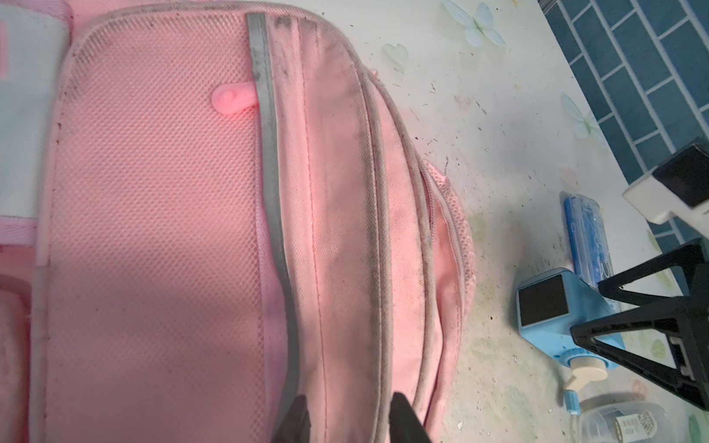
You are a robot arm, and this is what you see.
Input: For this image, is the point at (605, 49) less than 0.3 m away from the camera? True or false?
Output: False.
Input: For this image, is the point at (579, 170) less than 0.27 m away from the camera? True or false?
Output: False.
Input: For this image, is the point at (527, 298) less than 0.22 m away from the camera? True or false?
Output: False.
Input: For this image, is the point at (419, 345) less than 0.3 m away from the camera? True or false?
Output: True.
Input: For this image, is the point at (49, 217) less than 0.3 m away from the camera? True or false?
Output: True.
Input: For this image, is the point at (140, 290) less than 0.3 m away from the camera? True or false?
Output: True.
